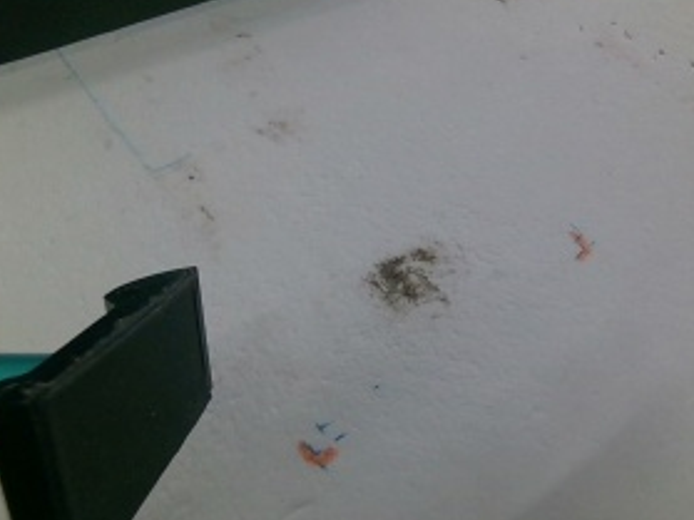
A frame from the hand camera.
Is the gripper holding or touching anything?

The gripper doesn't appear to be holding anything, and it isn't clear whether it touches the pale surface.

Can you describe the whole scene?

The camera looks at a pale, slightly textured surface with a dark brownish smudge near the middle. Small orange and blue marks, faint specks and a thin bent blue line are scattered around it. Black parts that look like the gripper's fingers come in at the left and the top left corner.

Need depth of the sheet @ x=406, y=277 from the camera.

15.5 cm.

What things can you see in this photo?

There is a pale surface with a dark smudge, orange and blue marks and a thin blue line, plus black gripper parts and a bit of teal at the left edge.

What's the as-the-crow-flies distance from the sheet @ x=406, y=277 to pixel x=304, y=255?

3.0 cm.

